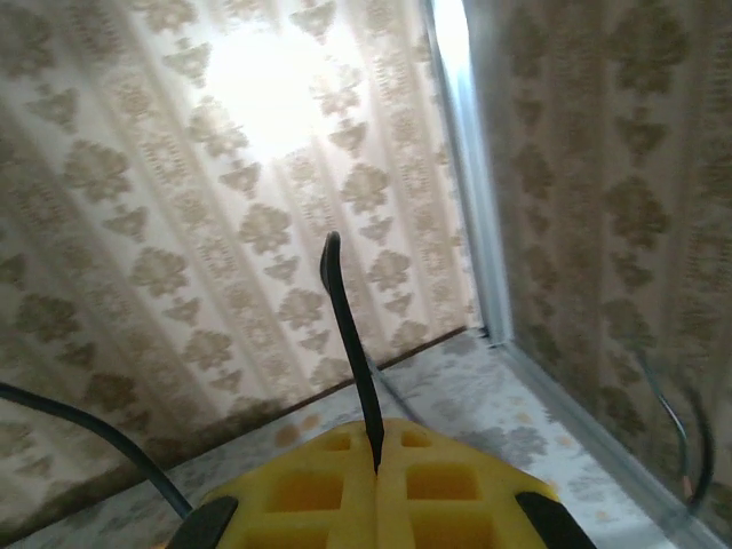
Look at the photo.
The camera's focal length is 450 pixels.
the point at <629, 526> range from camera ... 0.451 metres.
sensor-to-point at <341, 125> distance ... 0.547 metres.
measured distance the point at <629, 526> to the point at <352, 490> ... 0.519 metres.
